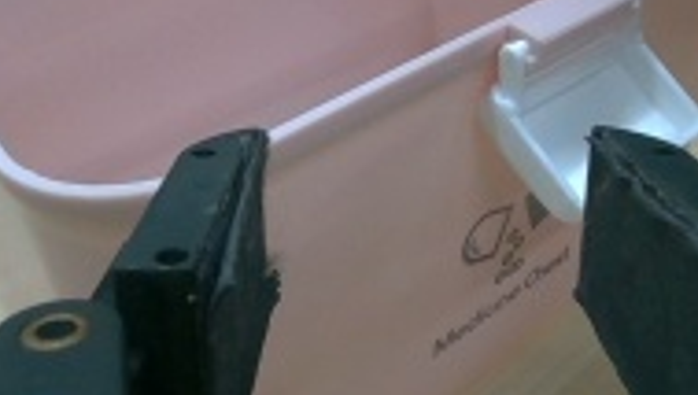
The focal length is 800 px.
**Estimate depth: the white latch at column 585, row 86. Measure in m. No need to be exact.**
Estimated at 0.17 m.

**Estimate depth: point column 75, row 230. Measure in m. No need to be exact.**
Estimated at 0.13 m.

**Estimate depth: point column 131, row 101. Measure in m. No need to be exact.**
Estimated at 0.29 m.

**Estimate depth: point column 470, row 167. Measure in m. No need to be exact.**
Estimated at 0.18 m.

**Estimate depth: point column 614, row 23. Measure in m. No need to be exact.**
Estimated at 0.17 m.

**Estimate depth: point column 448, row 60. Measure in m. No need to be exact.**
Estimated at 0.15 m.

